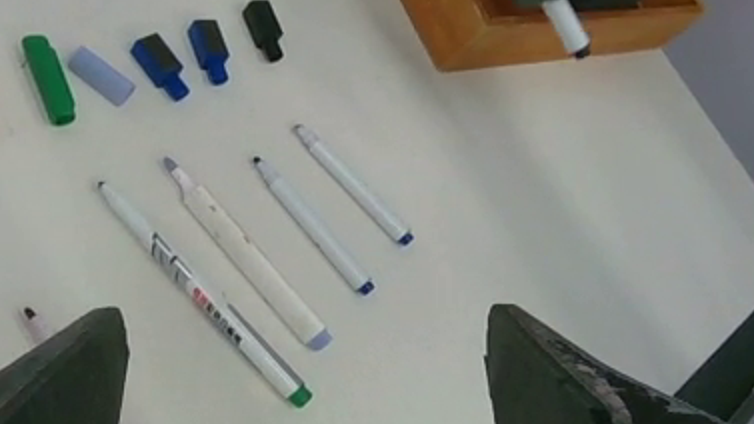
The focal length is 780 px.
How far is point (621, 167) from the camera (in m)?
0.54
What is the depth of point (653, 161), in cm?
56.5
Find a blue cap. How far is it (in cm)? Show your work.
Pixel: (89, 65)
Edge pixels: (73, 54), (128, 97)
Size in pixels = √((128 − 73)² + (97 − 54)²) = 70 px
Physical size ≈ 3.1 cm
Distance = focal length × physical size / size in pixels = 780 × 3.1 / 70 = 34.5 cm
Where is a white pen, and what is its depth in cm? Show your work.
Pixel: (221, 315)
Edge pixels: (99, 185), (305, 403)
Size in pixels = √((305 − 99)² + (403 − 185)²) = 300 px
Physical size ≈ 12.9 cm
Distance = focal length × physical size / size in pixels = 780 × 12.9 / 300 = 33.5 cm
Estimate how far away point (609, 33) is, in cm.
55.0
